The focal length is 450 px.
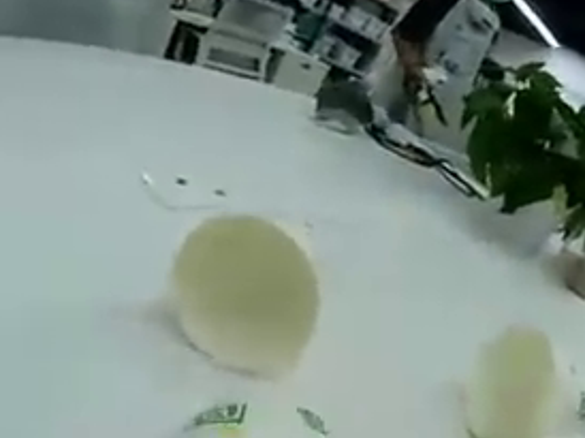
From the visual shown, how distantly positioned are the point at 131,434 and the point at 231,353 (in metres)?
0.070

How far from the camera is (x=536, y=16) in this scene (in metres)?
4.888

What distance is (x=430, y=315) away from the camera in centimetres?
35.3

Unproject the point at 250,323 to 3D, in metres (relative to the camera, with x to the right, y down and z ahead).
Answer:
(-0.020, 0.049, 0.211)

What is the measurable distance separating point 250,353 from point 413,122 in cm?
136.8

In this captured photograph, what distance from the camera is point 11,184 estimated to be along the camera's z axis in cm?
28.4

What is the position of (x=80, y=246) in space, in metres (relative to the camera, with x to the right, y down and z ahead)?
(-0.129, 0.011, 0.255)

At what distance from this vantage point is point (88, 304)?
8.51 inches

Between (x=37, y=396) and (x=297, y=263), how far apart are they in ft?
0.417

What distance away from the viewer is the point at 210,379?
0.204 m

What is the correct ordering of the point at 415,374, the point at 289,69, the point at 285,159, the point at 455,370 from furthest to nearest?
the point at 289,69
the point at 285,159
the point at 455,370
the point at 415,374

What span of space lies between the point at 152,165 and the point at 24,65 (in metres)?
0.354

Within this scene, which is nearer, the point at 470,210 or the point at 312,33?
the point at 470,210

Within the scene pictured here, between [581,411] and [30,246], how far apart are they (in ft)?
1.122

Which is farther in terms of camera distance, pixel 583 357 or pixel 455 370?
pixel 583 357

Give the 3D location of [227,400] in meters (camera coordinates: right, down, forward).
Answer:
(-0.031, 0.082, 0.196)

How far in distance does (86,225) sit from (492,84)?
2.214 ft

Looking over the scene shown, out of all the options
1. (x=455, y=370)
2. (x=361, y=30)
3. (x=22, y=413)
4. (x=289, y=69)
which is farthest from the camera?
(x=361, y=30)

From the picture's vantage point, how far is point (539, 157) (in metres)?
0.626

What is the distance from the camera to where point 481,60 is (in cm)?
157.9

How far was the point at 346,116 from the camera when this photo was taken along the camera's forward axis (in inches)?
34.46

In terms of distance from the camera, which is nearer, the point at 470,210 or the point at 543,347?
the point at 543,347

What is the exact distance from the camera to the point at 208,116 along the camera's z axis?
61.1cm
